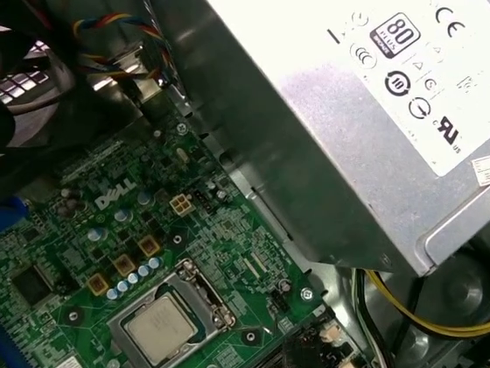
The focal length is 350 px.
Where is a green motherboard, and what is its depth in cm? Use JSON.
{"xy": [149, 285], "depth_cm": 20.7}
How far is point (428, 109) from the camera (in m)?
0.086
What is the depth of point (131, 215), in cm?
21.3
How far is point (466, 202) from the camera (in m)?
0.084
